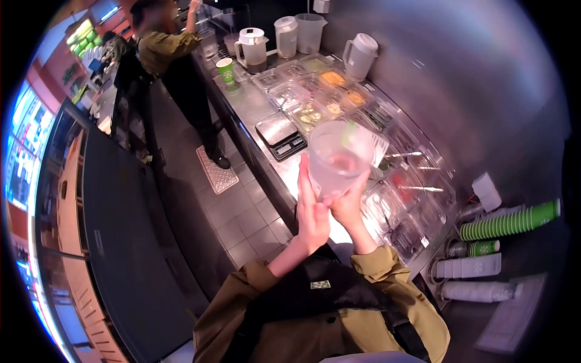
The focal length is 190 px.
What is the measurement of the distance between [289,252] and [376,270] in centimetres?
19.3

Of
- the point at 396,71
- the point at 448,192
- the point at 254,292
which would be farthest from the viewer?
the point at 396,71

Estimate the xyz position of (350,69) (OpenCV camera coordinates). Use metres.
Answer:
(0.329, -0.649, 0.901)

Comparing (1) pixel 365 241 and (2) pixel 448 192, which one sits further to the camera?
(2) pixel 448 192

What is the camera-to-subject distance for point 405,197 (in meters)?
0.695

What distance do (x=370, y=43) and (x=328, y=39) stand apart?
48.7 centimetres

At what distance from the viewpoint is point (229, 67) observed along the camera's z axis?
2.598 ft

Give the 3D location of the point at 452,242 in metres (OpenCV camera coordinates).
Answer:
(0.783, 0.294, 0.628)

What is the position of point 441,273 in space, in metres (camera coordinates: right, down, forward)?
(0.633, 0.388, 0.536)

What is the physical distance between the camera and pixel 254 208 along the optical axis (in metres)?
1.482

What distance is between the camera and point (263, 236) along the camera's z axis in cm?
139.7

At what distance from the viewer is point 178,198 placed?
1.447 metres

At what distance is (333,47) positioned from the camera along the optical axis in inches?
40.61

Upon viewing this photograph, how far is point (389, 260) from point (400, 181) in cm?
50.0

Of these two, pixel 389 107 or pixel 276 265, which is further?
pixel 389 107

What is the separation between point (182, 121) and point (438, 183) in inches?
92.62

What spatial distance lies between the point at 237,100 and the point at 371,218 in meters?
0.858

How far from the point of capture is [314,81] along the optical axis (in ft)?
3.025

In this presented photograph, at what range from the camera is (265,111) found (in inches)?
34.18

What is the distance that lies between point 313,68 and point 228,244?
1419mm

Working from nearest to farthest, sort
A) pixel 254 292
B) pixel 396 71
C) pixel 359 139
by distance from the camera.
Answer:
1. pixel 359 139
2. pixel 254 292
3. pixel 396 71

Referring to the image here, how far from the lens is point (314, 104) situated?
853 mm

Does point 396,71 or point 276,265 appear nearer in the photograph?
point 276,265
